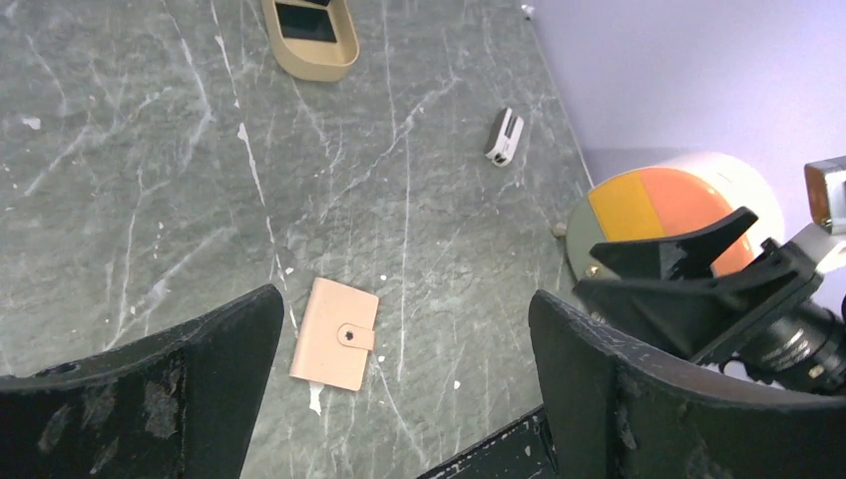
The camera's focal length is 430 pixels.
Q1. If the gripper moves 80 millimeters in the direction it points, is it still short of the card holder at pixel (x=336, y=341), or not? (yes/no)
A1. yes

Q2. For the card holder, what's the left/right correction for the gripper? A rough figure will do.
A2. 84 millimeters left

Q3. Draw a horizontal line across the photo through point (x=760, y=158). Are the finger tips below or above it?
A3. below

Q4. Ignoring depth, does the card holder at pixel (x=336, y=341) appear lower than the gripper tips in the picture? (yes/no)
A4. yes

